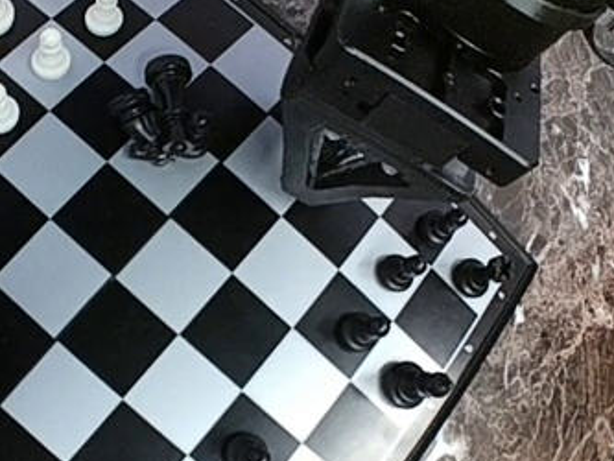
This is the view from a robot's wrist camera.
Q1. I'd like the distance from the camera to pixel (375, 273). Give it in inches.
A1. roughly 10.3 in

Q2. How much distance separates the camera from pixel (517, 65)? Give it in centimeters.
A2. roughly 16.9 cm

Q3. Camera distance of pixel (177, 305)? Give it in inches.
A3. roughly 9.0 in

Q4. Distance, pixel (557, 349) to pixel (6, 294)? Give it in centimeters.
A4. roughly 26.2 cm

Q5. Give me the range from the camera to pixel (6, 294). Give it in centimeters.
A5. roughly 20.8 cm

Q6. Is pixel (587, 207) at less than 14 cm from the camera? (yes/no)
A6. no

